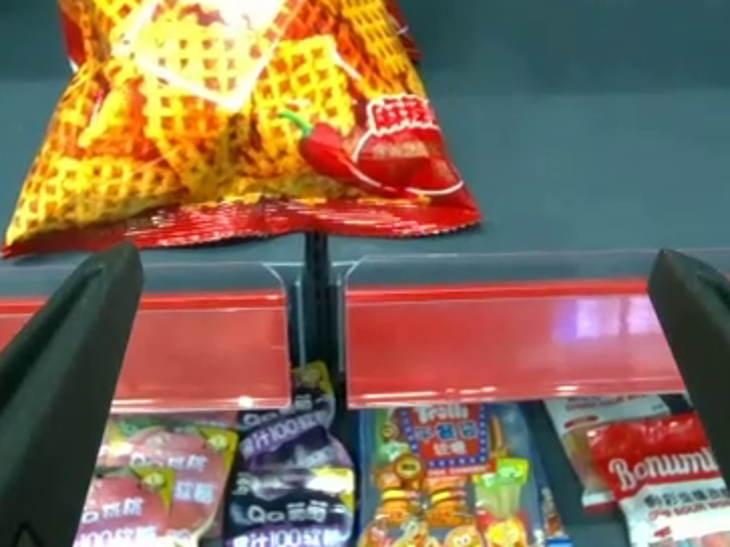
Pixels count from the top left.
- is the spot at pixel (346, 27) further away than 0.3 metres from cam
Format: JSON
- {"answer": false}
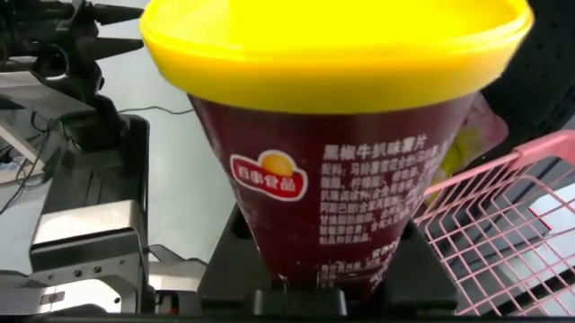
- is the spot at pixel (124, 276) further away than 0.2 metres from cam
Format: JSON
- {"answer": true}
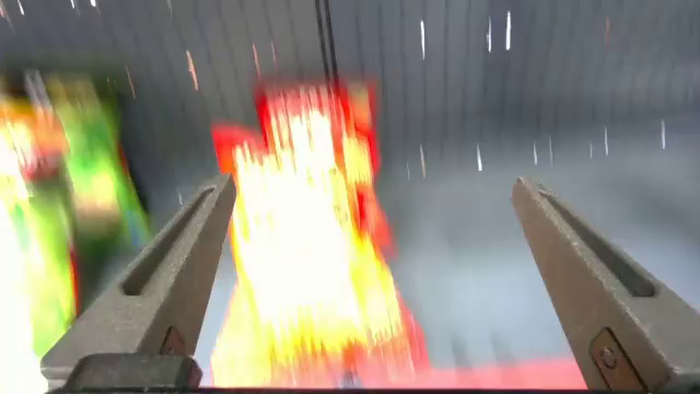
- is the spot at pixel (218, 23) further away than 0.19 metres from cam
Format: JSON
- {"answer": true}
